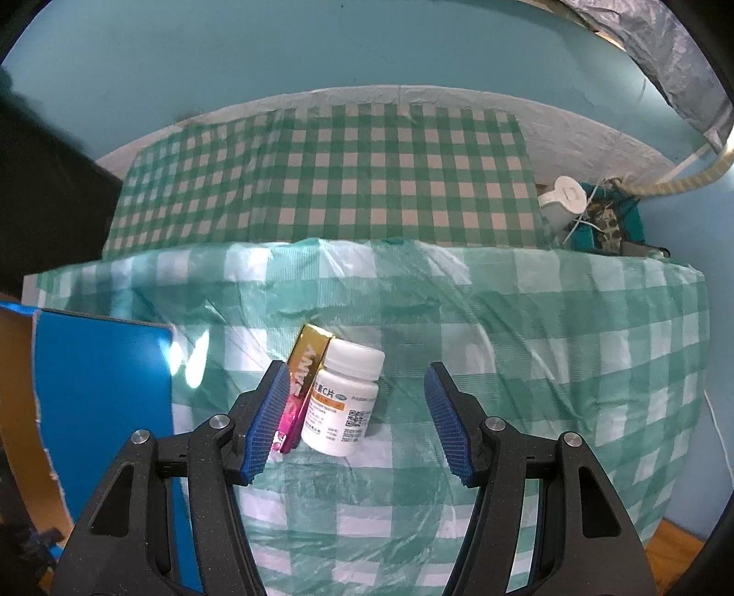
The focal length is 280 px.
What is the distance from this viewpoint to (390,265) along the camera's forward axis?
6.33 inches

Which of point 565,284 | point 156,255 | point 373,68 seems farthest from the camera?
point 373,68

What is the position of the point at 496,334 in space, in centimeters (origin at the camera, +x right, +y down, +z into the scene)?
(8.2, 2.2, 14.8)

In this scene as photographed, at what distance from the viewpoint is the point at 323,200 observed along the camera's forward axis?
21.13 inches

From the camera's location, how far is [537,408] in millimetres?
138

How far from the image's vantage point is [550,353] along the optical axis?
5.58 inches

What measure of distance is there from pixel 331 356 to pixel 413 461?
0.082 m

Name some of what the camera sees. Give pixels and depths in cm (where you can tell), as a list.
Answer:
- cardboard box (96,390)
- white bottle (343,398): 12.4 cm

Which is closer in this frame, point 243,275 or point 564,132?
point 243,275

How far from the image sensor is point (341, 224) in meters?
0.525

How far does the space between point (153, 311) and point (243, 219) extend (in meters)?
0.410

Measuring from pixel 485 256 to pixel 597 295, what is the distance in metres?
0.092

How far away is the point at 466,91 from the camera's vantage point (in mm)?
481

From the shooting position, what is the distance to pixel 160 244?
0.580 meters

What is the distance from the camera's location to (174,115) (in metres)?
0.553

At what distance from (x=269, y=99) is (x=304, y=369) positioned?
2.245 ft

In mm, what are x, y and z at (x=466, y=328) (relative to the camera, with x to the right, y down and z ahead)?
(63, 18, 151)
